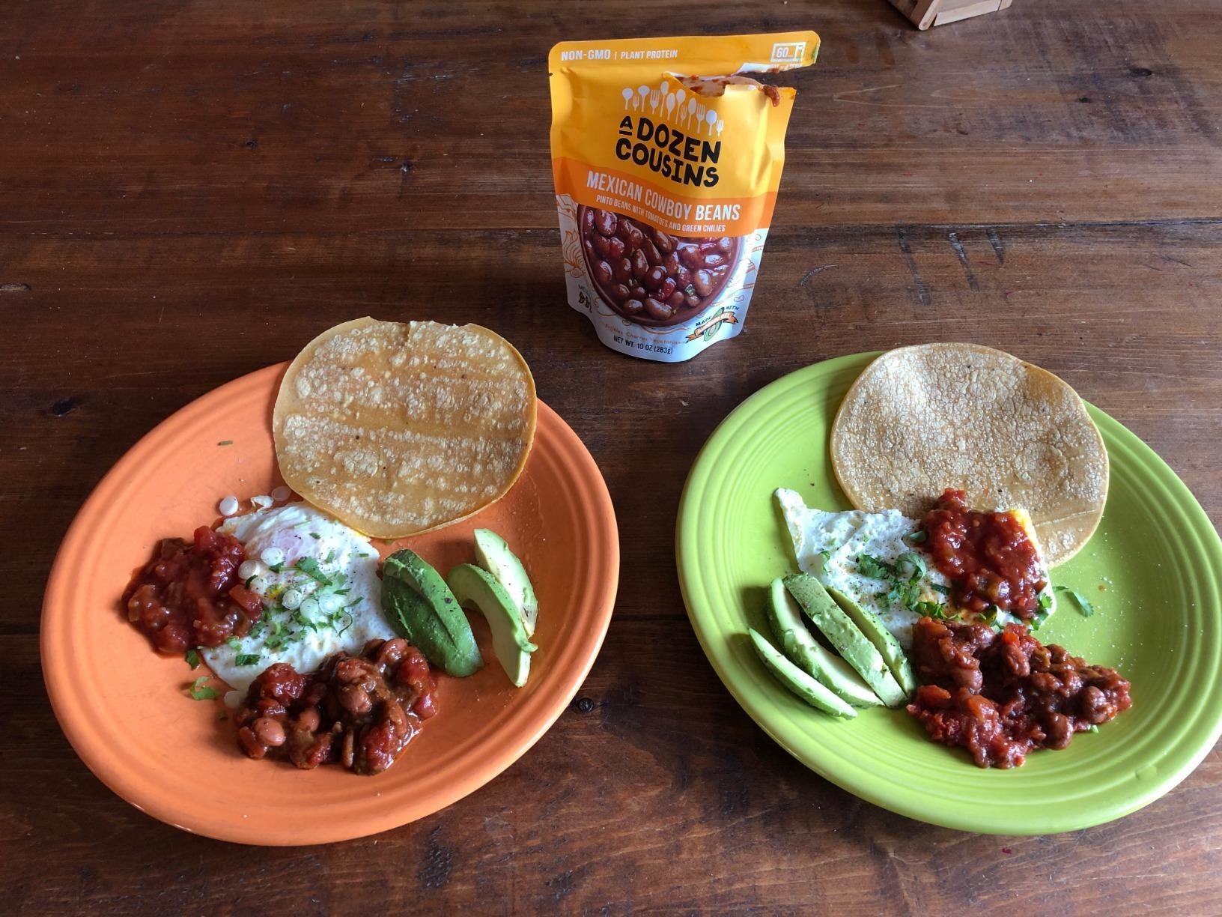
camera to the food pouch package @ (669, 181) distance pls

0.521 m

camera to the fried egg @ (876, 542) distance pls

0.526 m

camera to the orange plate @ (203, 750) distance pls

0.445 m

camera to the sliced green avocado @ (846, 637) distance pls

0.468 m

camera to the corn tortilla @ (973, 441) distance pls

0.559 m

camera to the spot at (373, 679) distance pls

0.456 m

